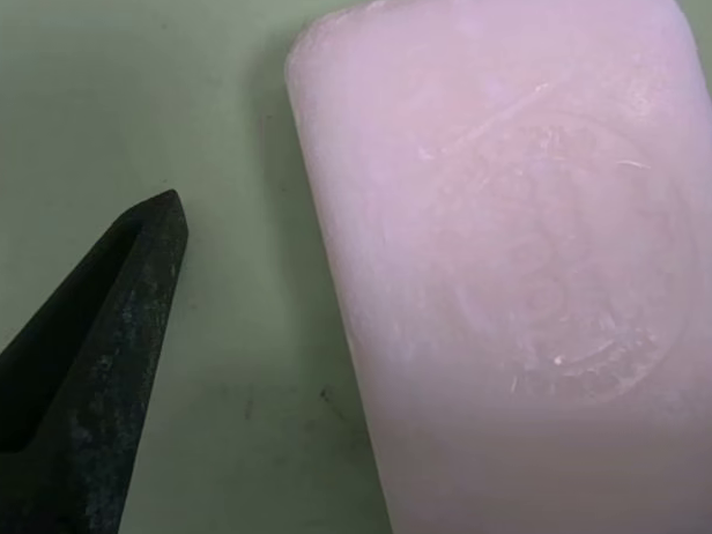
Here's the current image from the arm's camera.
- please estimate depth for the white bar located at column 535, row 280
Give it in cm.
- About 10.1 centimeters from the camera.
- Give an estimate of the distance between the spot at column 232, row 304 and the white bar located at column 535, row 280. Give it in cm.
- 5.3 centimeters or so.
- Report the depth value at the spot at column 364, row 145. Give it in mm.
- Its depth is about 103 millimeters.
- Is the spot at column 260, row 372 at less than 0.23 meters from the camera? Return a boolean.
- True
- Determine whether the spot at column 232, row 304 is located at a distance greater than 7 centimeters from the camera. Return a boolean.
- True
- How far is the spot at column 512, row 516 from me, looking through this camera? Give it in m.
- I'd say 0.100 meters.
